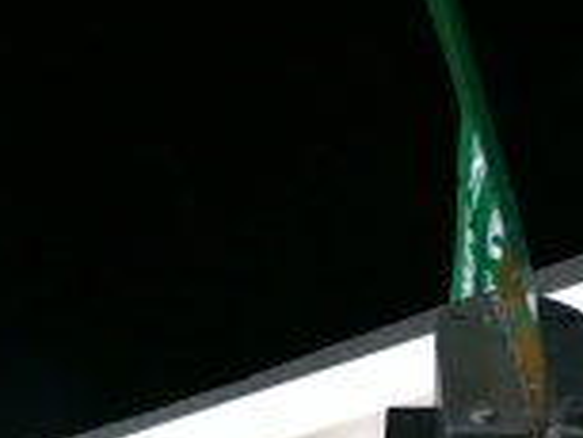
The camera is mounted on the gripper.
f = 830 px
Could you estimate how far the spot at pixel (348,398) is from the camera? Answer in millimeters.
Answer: About 476 millimeters.
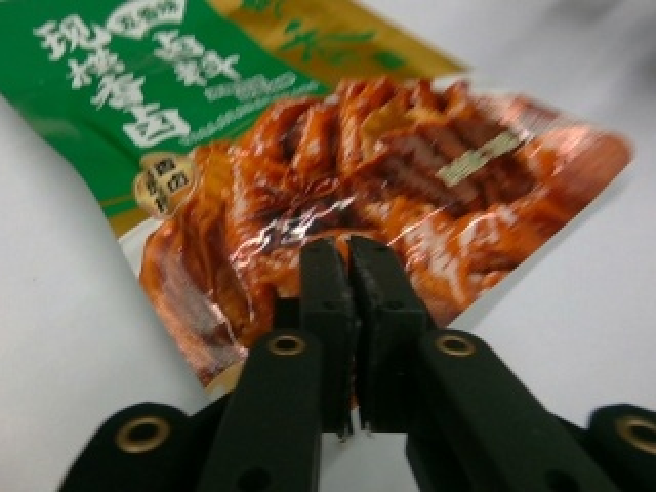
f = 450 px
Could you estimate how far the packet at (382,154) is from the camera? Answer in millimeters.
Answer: About 157 millimeters.
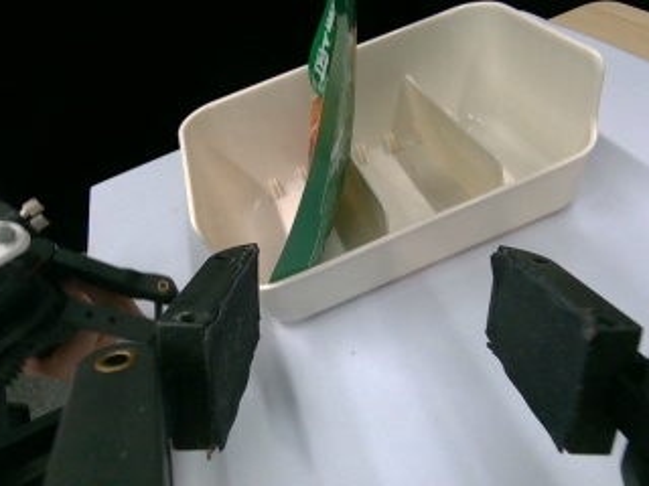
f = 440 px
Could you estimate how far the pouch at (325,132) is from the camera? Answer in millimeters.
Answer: About 182 millimeters.
